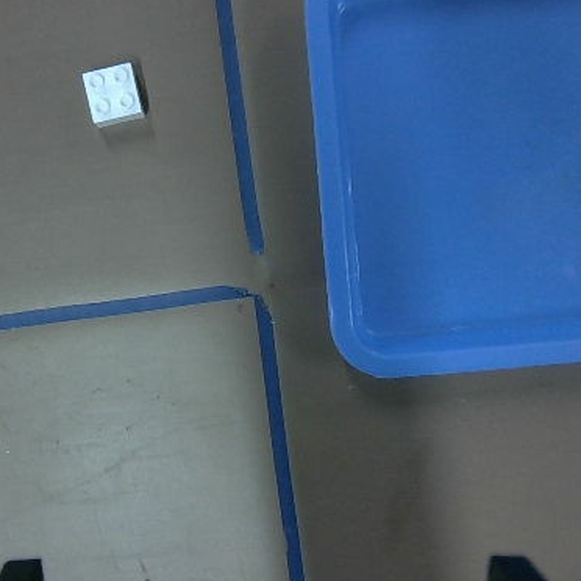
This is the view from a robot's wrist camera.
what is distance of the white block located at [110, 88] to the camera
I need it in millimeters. 472 millimeters
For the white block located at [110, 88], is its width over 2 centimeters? yes
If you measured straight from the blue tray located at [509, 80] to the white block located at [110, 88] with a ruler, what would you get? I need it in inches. 10 inches
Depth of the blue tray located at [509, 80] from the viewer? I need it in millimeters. 471 millimeters
